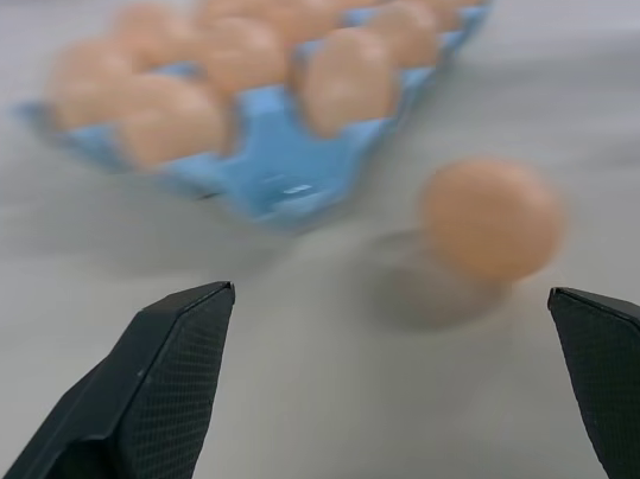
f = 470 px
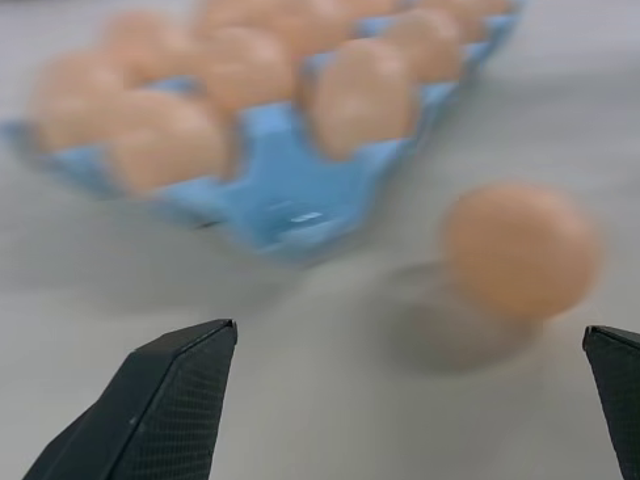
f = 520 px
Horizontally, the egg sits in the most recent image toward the right.
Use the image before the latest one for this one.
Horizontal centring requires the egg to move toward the left.
